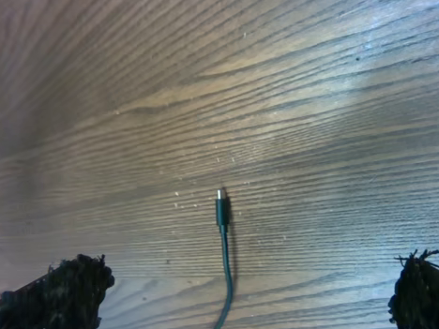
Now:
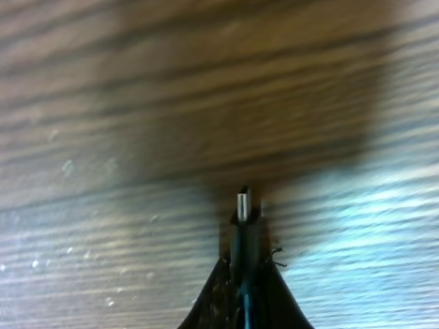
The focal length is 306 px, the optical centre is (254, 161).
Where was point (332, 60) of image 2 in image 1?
[306, 122]
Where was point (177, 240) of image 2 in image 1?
[252, 195]
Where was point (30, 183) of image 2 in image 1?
[203, 167]
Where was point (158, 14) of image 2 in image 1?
[254, 109]
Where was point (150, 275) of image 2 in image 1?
[239, 213]
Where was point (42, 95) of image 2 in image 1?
[215, 134]
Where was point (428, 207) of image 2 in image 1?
[352, 181]
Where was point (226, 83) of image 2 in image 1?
[273, 130]
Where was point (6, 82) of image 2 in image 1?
[205, 129]
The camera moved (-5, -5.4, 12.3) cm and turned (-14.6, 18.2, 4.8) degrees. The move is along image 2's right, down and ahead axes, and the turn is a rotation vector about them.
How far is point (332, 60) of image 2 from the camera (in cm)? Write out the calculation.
Same point in image 1: (306, 122)
Lens distortion: small
With the camera's turn undone = (306, 122) rotated by (14.6, -18.2, -4.8) degrees = (201, 37)
Parallax in x = 201 - 332 = -131 px
Pixels from centre = 201 - 254 = -53 px
Depth = (focal length * move right - pixels from centre * move ahead) / parallax = (306 * (-5) - (-53) * 12.3) / (-131) = (-1530 - (-651.9)) / (-131) = -878.1 / (-131) = 6.7 cm
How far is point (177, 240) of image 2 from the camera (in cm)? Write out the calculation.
Same point in image 1: (252, 195)
Lens distortion: small
With the camera's turn undone = (252, 195) rotated by (14.6, -18.2, -4.8) degrees = (150, 120)
Parallax in y = 120 - 240 = -120 px
Pixels from centre = 120 - 161 = -41 px
Depth = (focal length * move down - pixels from centre * move ahead) / parallax = (306 * (-5.4) - (-41) * 12.3) / (-120) = (-1652.4 - (-504.3)) / (-120) = -1148.1 / (-120) = 9.6 cm
